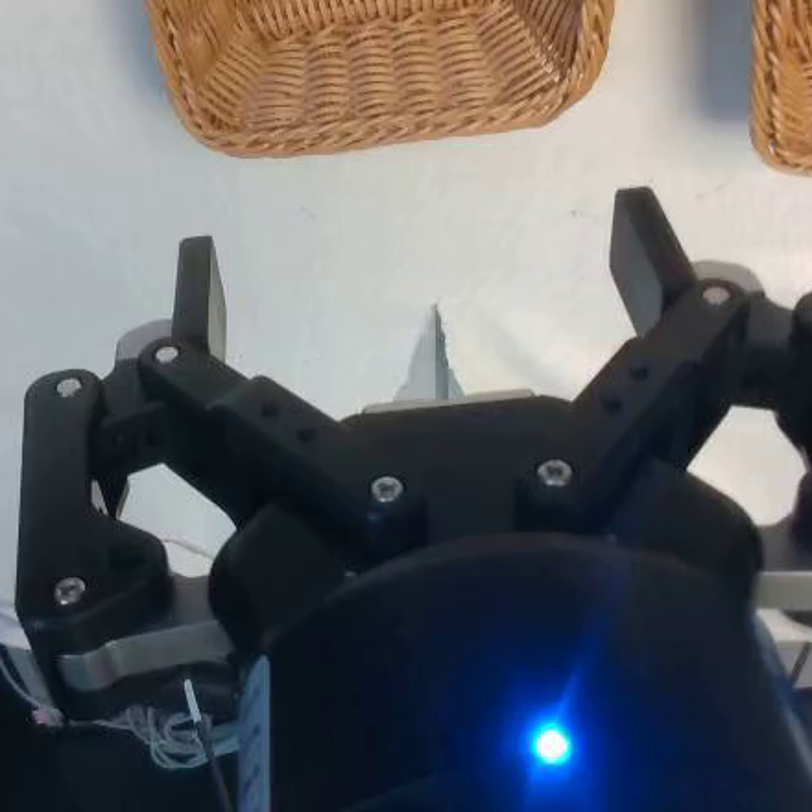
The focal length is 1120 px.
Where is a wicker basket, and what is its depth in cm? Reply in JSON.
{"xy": [309, 37], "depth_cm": 54.8}
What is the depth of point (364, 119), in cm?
52.6
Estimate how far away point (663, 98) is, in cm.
58.6
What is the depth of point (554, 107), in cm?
51.6
